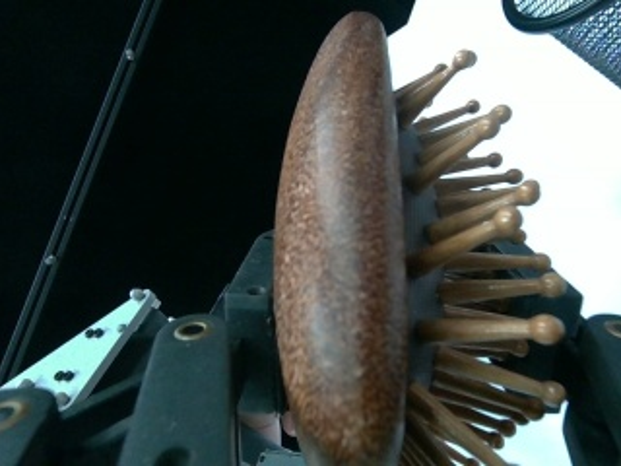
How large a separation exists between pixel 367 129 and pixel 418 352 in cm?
3.8

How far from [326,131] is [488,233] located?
0.031 metres

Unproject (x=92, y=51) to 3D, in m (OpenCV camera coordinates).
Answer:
(-0.527, -0.442, 1.069)

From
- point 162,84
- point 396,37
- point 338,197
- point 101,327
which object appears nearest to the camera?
point 338,197

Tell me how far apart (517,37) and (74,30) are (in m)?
1.086

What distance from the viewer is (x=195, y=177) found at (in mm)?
1193

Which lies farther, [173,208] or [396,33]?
[173,208]

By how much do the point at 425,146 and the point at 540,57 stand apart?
0.263 m

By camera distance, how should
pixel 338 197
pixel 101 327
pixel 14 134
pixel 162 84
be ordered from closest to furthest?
pixel 338 197
pixel 101 327
pixel 14 134
pixel 162 84

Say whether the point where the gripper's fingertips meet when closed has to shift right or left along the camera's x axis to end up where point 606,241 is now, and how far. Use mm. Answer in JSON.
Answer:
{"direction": "right", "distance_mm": 126}

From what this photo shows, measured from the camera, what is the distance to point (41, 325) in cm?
106.4

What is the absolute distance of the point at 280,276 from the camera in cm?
6.4

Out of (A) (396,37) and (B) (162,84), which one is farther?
(B) (162,84)

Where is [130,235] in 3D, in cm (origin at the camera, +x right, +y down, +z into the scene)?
(-46.1, 0.8, 113.3)

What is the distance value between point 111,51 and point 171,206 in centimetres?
40.7

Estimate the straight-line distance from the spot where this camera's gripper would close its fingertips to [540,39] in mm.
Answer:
270

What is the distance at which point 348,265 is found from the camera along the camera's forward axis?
0.057m

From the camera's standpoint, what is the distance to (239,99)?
4.020ft

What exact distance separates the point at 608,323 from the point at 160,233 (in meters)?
1.184

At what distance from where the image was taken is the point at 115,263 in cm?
112.4

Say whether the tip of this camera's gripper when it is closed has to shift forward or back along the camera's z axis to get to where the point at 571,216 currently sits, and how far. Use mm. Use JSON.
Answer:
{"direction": "forward", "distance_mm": 105}

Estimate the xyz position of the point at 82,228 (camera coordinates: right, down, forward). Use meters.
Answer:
(-0.556, -0.012, 1.083)

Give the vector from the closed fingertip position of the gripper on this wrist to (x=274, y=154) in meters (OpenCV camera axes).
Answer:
(-0.124, -0.245, 1.175)

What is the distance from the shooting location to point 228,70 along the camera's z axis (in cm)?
120.4

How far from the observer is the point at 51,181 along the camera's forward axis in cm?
105.7

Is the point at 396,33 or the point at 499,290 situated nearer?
the point at 499,290

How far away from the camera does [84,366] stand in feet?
0.631
